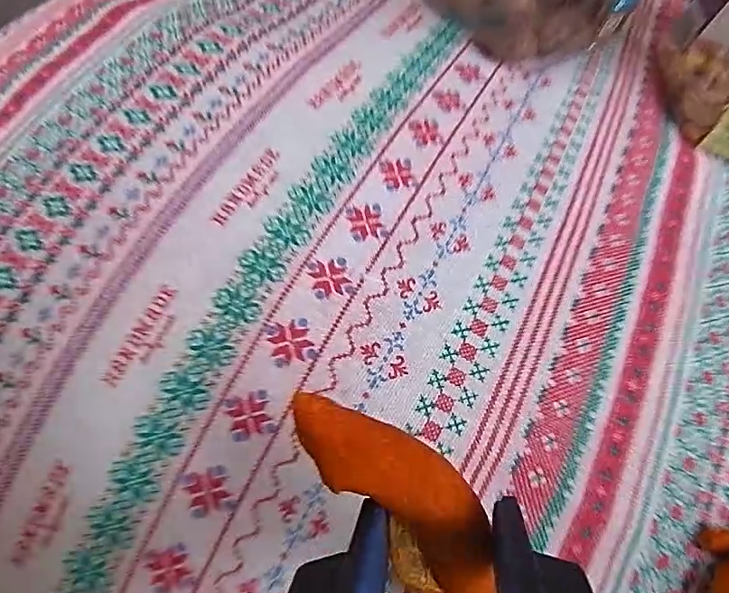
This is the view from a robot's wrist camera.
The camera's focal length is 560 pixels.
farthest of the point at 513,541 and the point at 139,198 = point at 139,198
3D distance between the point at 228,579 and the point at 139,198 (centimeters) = 14.5
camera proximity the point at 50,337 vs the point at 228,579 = point at 228,579
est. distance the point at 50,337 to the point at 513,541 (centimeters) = 16.9
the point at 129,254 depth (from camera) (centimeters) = 19.7
